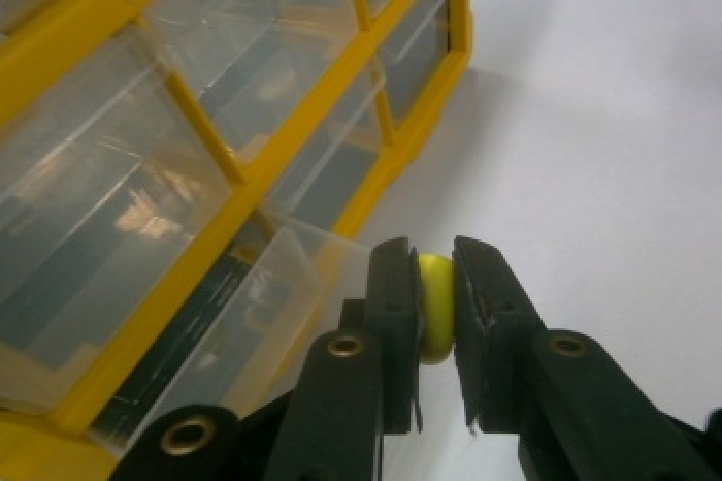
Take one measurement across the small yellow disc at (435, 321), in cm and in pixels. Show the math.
Actual size ≈ 2.2 cm
Endpoints: (435, 254), (435, 364)
Apparent size = 364 − 254 = 110 px
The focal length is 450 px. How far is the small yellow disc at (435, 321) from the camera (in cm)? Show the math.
Depth = focal length × actual size / apparent size = 450 × 2.2 / 110 = 9.0 cm
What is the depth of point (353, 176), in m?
0.307
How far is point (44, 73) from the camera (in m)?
0.121
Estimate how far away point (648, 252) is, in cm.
29.0
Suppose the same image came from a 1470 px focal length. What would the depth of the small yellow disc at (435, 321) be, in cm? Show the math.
Depth = focal length × actual size / apparent size = 1470 × 2.2 / 110 = 29.4 cm
